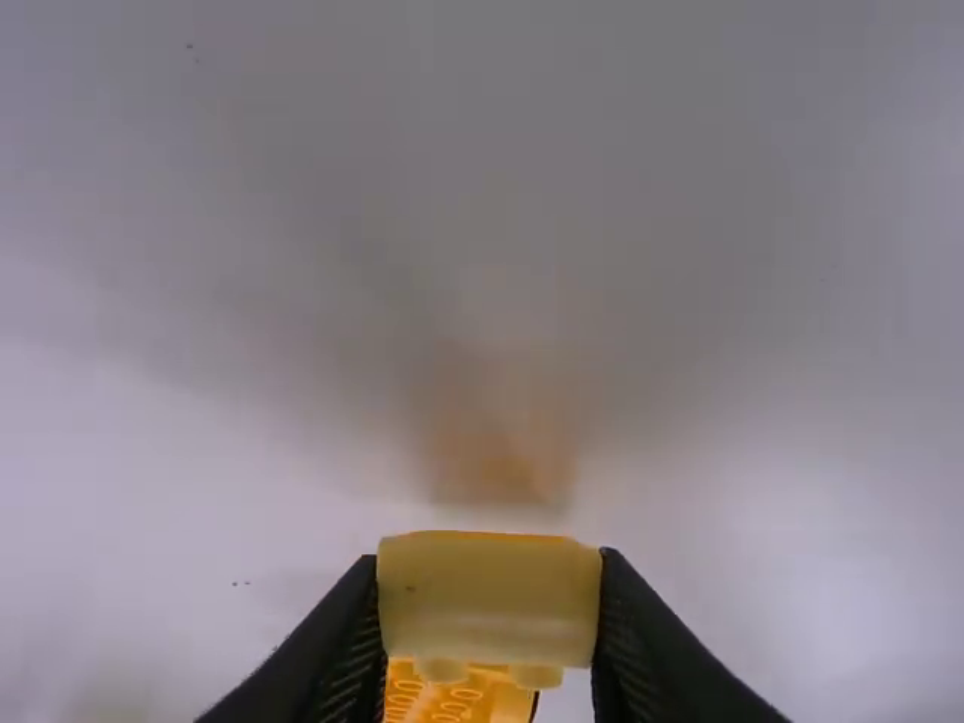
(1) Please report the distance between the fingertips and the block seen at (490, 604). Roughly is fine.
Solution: 14 millimeters
